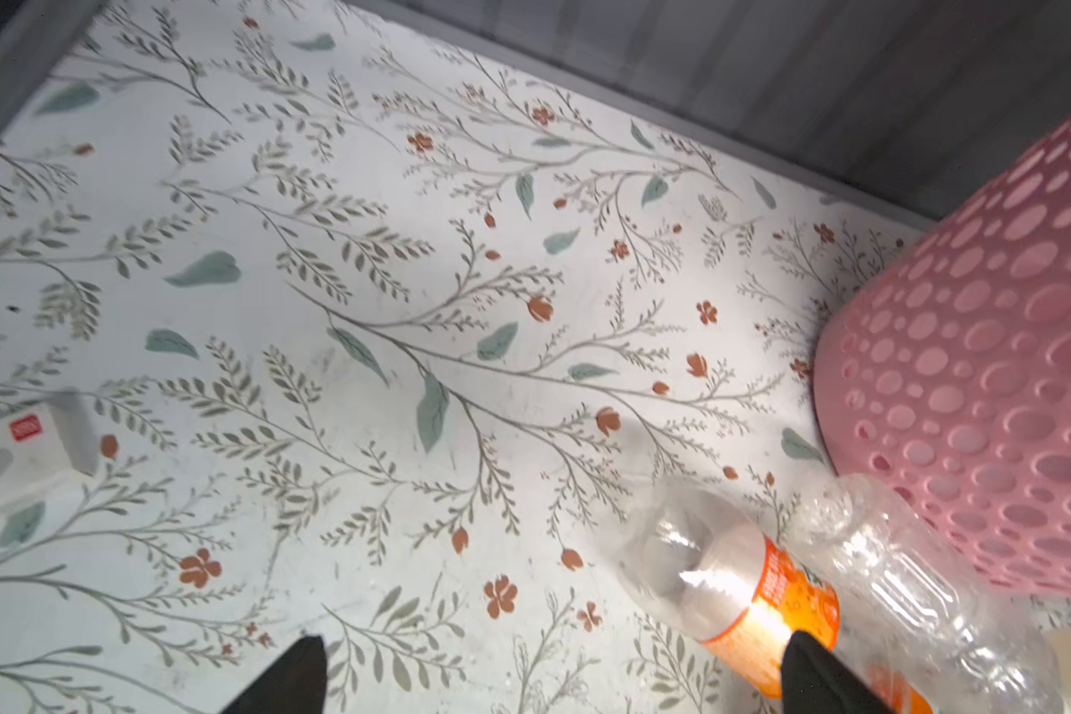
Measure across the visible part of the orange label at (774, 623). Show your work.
Physical size ≈ 5.0 cm
Edge pixels: (737, 672), (810, 578)
Apparent size = sqrt((810 - 737)^2 + (672 - 578)^2) = 119 px
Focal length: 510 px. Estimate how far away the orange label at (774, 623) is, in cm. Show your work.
Distance = focal length * physical size / apparent size = 510 * 5.0 / 119 = 21.4 cm
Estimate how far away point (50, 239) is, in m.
0.240
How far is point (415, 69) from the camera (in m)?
0.342
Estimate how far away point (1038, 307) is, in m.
0.214
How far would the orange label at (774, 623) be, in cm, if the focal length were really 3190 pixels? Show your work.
Distance = focal length * physical size / apparent size = 3190 * 5.0 / 119 = 134.0 cm
